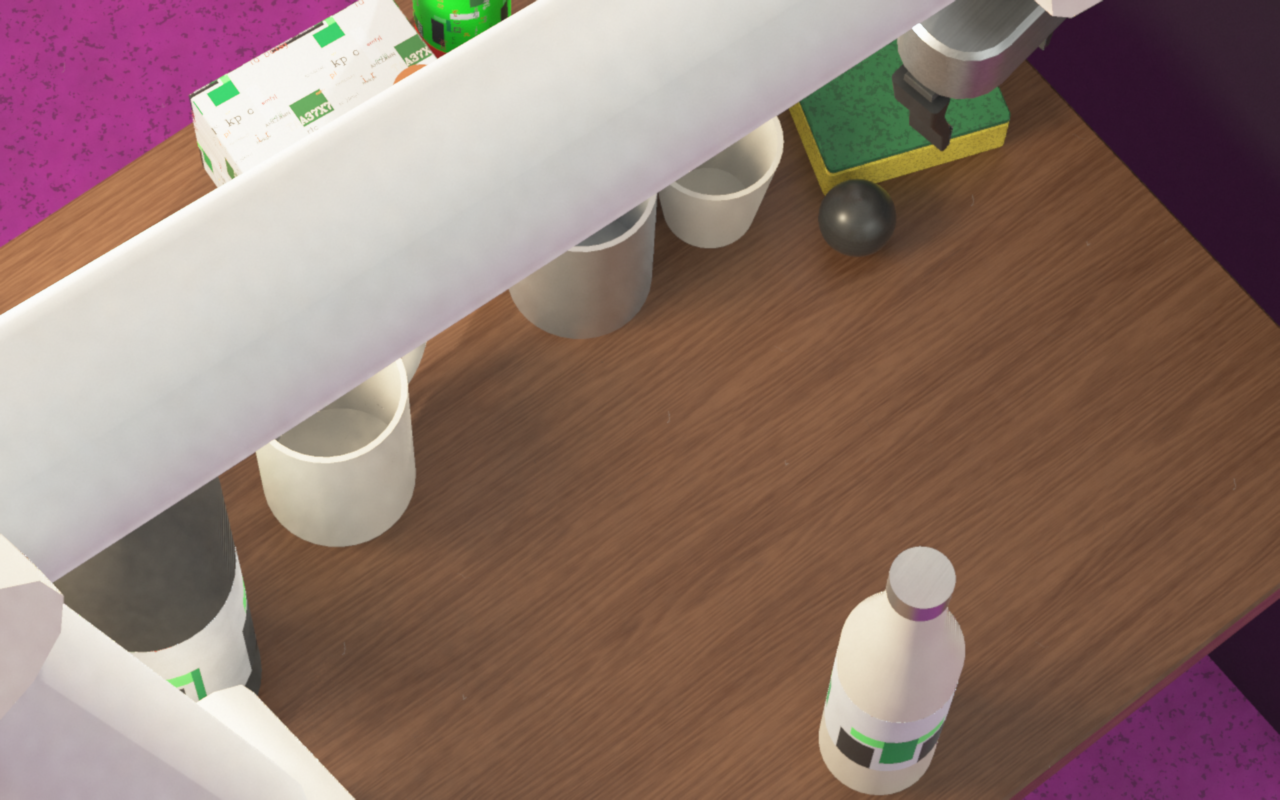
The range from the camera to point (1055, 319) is six feet.
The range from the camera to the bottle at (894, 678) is five feet.
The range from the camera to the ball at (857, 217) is six feet.
